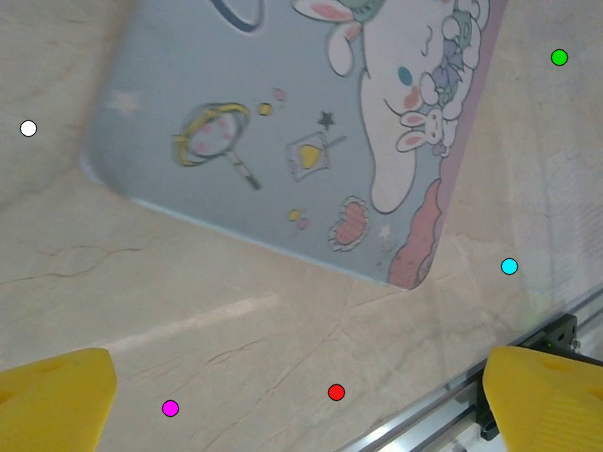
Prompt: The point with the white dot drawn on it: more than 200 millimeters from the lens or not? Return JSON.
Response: {"result": false}

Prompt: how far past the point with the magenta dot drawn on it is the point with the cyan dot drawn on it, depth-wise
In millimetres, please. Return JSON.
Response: {"result_mm": 172}

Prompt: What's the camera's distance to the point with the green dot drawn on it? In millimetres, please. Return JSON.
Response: {"result_mm": 354}

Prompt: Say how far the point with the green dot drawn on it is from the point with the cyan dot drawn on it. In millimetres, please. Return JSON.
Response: {"result_mm": 209}

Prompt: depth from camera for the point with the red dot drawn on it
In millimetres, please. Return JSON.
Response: {"result_mm": 232}

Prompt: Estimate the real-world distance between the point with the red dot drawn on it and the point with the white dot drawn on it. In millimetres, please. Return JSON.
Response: {"result_mm": 210}

